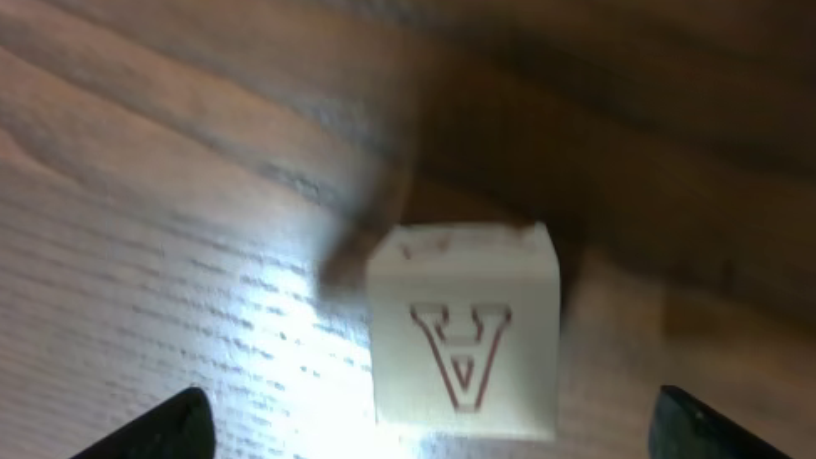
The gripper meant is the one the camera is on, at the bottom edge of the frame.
Tell me how far the end effector's fingertips are from the pale drawing block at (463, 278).
3.1 cm
